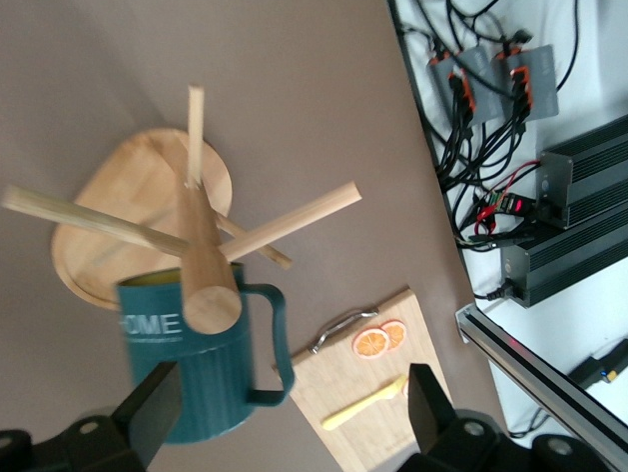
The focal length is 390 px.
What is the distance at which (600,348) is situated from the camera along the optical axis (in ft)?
2.861

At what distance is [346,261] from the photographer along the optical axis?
0.536 meters

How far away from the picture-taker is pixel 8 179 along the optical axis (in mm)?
369

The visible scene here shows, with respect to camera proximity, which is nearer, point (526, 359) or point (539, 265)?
point (526, 359)

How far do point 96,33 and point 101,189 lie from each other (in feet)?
0.467

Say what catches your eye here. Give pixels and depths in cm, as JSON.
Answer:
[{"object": "round post", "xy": [203, 258], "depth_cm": 19.7}, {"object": "cup", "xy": [195, 375], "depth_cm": 20.9}]

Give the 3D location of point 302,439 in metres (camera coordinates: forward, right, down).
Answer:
(0.643, -0.020, 0.341)

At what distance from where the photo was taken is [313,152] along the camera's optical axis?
0.461 meters

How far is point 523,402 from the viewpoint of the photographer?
83.8 cm

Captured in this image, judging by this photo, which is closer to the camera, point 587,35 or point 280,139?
point 280,139

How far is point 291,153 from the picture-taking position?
1.483 ft

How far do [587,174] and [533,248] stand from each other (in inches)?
5.13

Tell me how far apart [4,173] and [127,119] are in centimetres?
12.3

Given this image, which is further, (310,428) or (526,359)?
(310,428)

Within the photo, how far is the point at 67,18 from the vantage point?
0.339 metres

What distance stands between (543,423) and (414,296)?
609mm

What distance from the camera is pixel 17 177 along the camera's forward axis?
371 mm

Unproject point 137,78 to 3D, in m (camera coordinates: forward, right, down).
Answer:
(0.373, -0.170, -0.151)
